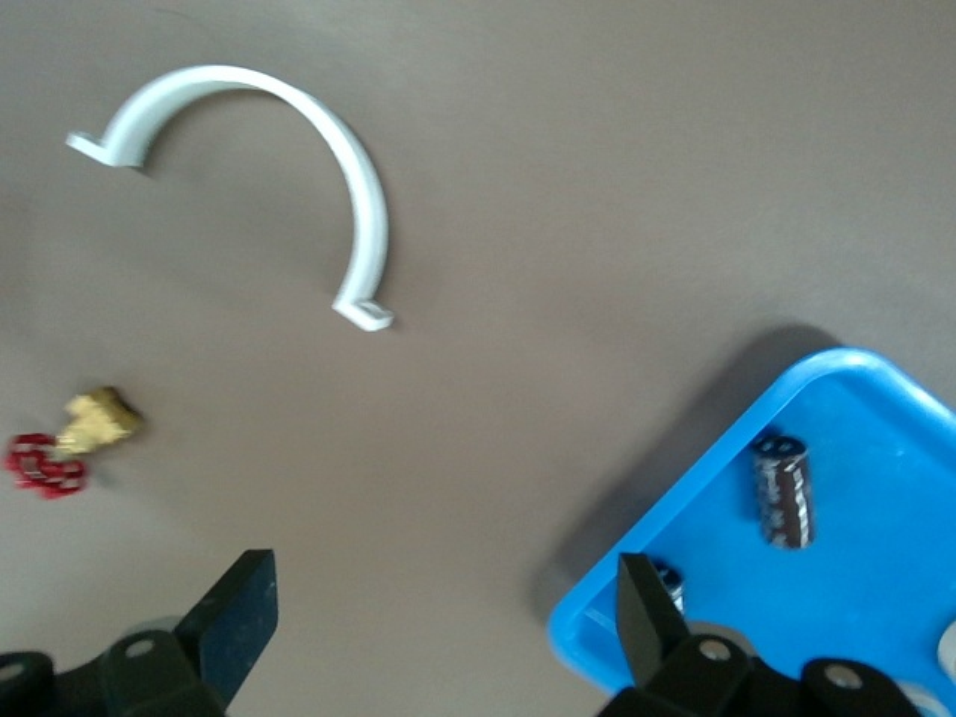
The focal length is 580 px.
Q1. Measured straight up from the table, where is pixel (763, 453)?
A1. 24 millimeters

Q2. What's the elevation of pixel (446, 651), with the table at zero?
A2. 0 millimeters

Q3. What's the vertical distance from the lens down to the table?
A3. 337 millimeters

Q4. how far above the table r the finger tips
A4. 201 millimeters

